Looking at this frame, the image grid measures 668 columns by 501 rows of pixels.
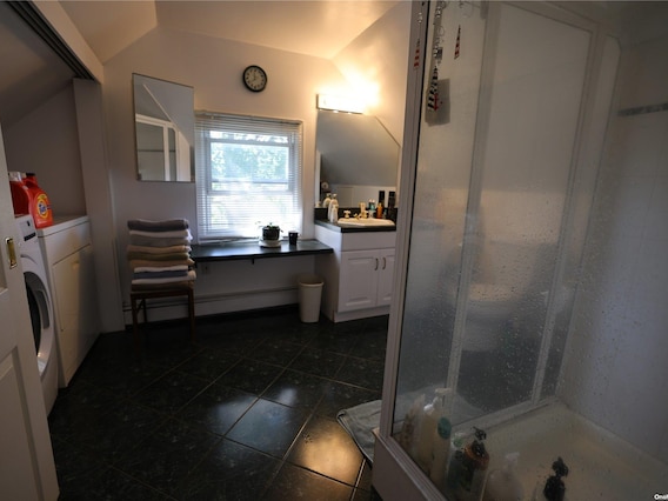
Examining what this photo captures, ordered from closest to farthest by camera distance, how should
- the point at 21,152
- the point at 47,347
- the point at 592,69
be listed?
the point at 592,69 < the point at 47,347 < the point at 21,152

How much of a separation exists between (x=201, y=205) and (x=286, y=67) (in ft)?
4.70

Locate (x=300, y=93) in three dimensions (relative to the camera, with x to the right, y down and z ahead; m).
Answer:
(-0.31, -1.44, 2.80)

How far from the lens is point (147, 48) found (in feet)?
7.37

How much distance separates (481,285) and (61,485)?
1.78 m

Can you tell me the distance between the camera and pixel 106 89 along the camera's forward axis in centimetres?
217

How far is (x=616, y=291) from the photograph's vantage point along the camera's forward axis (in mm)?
778

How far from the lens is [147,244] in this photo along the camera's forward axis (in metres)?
2.11

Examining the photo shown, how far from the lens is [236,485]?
4.11ft

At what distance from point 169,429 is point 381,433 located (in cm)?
106

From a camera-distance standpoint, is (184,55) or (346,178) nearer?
(184,55)

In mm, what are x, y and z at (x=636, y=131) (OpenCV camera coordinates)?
(650, -257, 693)

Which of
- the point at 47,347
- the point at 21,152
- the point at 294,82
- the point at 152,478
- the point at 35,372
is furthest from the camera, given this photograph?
the point at 294,82

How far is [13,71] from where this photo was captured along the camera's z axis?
1.47 meters

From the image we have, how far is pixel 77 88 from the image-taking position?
2.02 meters

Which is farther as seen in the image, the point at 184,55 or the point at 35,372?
the point at 184,55

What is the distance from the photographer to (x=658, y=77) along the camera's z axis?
666mm

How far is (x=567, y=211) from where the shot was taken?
766 millimetres

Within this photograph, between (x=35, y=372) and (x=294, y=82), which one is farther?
(x=294, y=82)

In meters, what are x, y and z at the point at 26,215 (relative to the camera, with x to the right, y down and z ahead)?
(-1.47, -0.17, 1.40)

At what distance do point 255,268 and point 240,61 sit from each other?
5.93 feet

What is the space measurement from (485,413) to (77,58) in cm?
257

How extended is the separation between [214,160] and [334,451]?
235 cm
